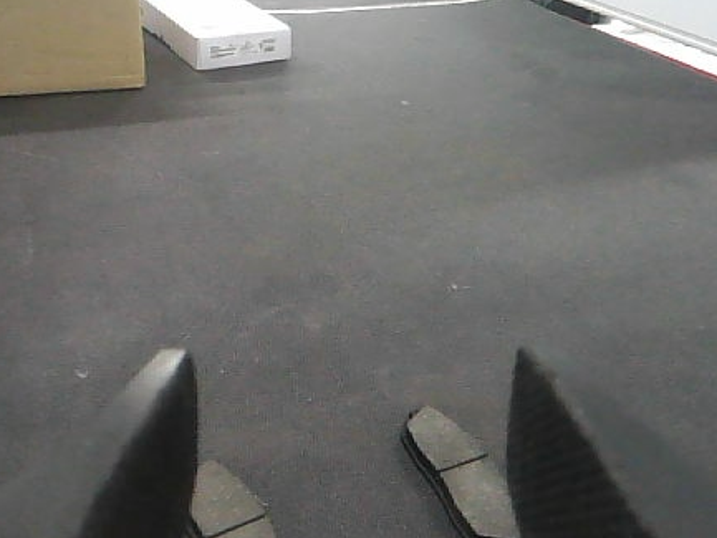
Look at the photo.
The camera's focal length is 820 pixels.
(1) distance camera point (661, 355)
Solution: about 57.6 cm
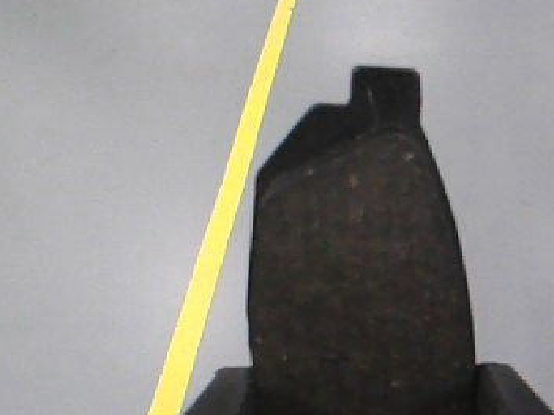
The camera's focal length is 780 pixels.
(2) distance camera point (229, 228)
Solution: about 172.2 cm
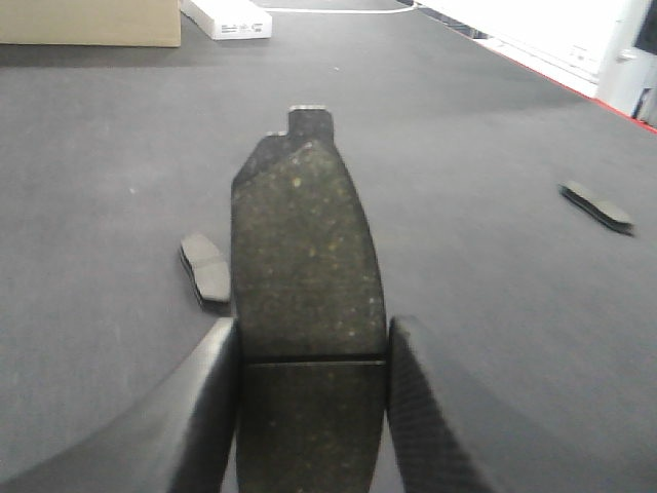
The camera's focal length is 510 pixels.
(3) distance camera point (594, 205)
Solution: about 65.1 cm
